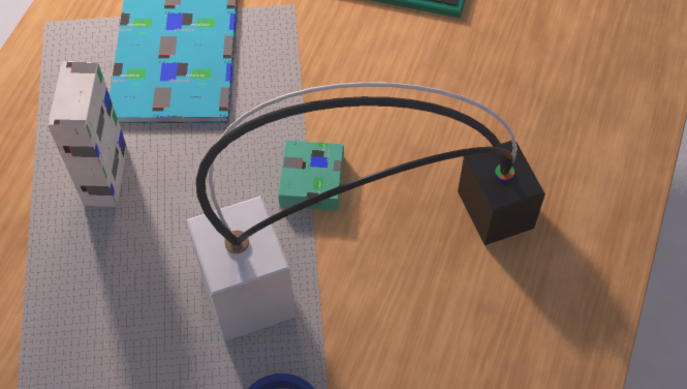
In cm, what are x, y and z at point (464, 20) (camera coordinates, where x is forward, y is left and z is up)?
(138.7, -16.4, 23.6)

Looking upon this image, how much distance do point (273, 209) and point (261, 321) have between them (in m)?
0.157

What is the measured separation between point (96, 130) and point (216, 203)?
7.87 inches

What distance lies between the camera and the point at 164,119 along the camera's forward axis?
1299 millimetres

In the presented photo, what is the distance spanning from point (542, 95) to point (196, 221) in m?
0.501

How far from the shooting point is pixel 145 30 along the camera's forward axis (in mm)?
1363

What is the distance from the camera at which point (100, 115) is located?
1.153 m

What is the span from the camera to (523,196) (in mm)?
1146

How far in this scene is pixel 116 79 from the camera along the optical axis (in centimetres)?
132.2

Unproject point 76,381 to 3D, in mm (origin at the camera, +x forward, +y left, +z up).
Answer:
(1127, 293, -205)

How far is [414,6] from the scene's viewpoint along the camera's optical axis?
139.0cm

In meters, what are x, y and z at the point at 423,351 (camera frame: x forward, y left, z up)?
(1.143, -0.089, -0.175)

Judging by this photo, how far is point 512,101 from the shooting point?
1.317m

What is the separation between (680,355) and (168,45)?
106.7cm

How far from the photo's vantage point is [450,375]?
1.128m

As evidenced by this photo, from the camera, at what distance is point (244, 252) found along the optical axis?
106.5cm
